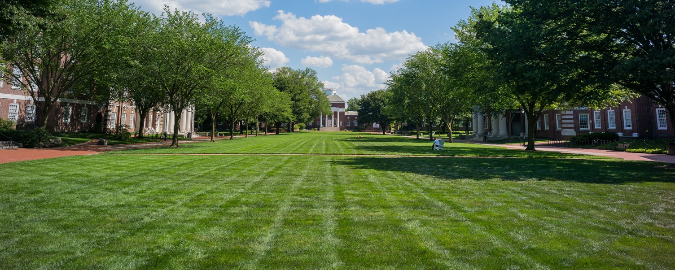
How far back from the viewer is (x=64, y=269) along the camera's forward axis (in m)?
3.34

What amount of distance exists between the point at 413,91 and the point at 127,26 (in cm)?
2843

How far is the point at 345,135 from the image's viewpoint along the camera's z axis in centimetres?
6278

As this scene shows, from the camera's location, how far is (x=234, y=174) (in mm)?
10000

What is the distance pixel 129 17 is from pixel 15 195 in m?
20.9

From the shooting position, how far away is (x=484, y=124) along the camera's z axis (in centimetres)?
4756

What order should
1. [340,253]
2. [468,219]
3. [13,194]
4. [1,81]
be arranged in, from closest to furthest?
[340,253]
[468,219]
[13,194]
[1,81]

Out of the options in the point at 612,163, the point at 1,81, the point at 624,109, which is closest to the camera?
the point at 612,163

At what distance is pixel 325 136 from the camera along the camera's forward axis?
173ft

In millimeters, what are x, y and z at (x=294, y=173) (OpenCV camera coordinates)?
(-1398, 1253, 10359)

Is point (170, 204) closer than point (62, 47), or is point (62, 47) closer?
point (170, 204)

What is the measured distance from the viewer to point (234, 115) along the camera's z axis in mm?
41406

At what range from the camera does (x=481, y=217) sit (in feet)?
17.6

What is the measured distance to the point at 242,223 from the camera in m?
4.98

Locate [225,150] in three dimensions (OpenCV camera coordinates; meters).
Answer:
(-6.88, 0.98, 19.78)

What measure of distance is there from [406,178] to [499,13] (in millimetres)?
16497

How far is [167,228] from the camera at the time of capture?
15.5ft

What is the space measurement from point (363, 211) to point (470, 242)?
201 centimetres

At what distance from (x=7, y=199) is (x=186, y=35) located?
65.7 feet

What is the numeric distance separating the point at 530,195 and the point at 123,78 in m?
26.4

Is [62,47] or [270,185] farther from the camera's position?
[62,47]

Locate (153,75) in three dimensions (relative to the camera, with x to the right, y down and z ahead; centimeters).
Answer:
(-1316, -425, 2292)

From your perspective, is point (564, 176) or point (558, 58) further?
point (558, 58)
